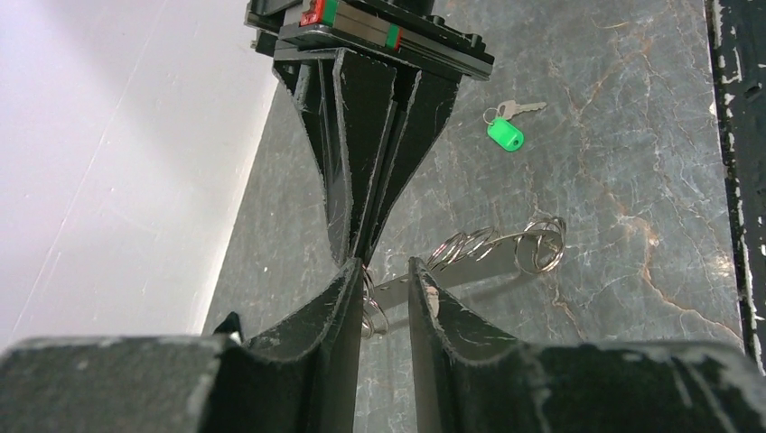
side-to-side offset of the green tag near <503, 133> from fingertips
Answer in millimeters. Number only. Use signs: + is left.
=> -120
The key near <509, 108> on the left side of the tool? Answer yes or no.
=> No.
How far should the end effector advance along its axis to be level with the green tag near <503, 133> in millimeters? Number only.
=> 237
The key near <509, 108>: still ahead of the fingertips after they advance 570 millimeters in the direction they face? Answer yes or no.
=> No.
